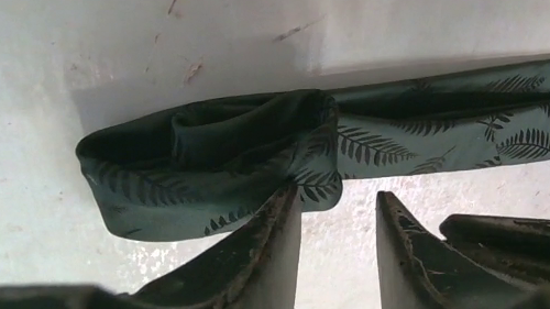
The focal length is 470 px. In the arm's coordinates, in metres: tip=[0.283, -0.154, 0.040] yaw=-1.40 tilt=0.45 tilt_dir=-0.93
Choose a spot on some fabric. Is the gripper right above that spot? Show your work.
Fabric: at (187, 166)
Spot straight below the gripper: (327, 188)
Gap right in the picture ≈ -0.040 m
Gap up in the picture ≈ 0.017 m
Picture right, in the arm's axes = (cos(yaw), sin(yaw)) = (cos(-1.40), sin(-1.40)) = (0.170, -0.985)
Picture up, in the arm's axes = (-sin(yaw), cos(yaw)) = (0.985, 0.170)
Move = gap right × picture right + gap up × picture up = -0.040 × (0.170, -0.985) + 0.017 × (0.985, 0.170) = (0.010, 0.042) m
Goal = tip + move = (0.283, -0.154) + (0.010, 0.042) = (0.293, -0.112) m
Distance to move = √(0.010² + 0.042²) = 0.043 m
Lined up (within 0.02 m)? 0.043 ≥ 0.02, so no
